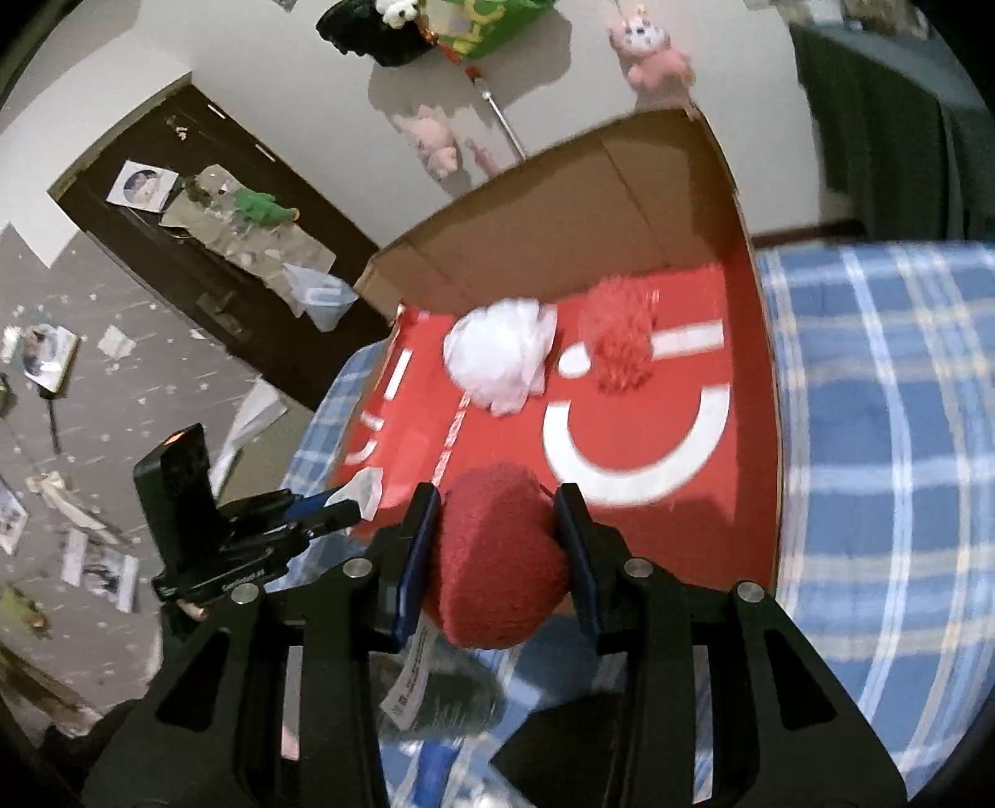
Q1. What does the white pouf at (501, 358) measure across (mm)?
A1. Approximately 83 mm.

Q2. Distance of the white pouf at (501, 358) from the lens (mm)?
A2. Approximately 283 mm.

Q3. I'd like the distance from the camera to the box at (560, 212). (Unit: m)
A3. Approximately 0.274 m.

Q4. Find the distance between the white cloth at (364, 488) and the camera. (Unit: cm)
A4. Approximately 25.3 cm.

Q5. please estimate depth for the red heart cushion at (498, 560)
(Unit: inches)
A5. Approximately 3.4 in.

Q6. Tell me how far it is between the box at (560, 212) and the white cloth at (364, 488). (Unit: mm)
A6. Approximately 254 mm.

